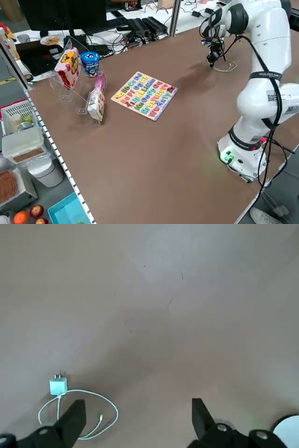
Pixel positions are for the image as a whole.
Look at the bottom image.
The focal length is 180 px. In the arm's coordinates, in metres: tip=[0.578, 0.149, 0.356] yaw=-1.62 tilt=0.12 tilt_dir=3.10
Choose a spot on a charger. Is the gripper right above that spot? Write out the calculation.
Charger: at (58, 385)
Where the gripper would land: (147, 326)
Offset right in the picture ≈ -0.251 m
Offset up in the picture ≈ -0.164 m
Picture right, in the arm's axes = (cos(yaw), sin(yaw)) = (cos(-1.62), sin(-1.62)) = (-0.049, -0.999)
Picture up, in the arm's axes = (-sin(yaw), cos(yaw)) = (0.999, -0.049)
Move = offset right × picture right + offset up × picture up = -0.251 × (-0.049, -0.999) + (-0.164) × (0.999, -0.049) = (-0.152, 0.259) m
Goal = tip + move = (0.578, 0.149) + (-0.152, 0.259) = (0.426, 0.408) m
Distance to move = √((-0.152)² + 0.259²) = 0.300 m
Lined up (within 0.02 m)? 0.300 ≥ 0.02, so no
